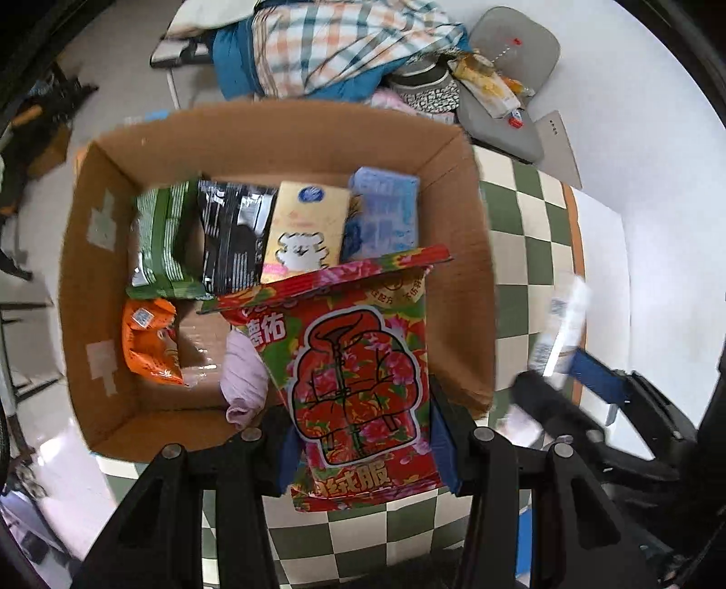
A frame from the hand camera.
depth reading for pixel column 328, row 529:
27.8 centimeters
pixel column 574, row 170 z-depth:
69.9 centimeters
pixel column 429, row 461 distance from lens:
9.8 centimeters
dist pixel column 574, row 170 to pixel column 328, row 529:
120.2 centimeters
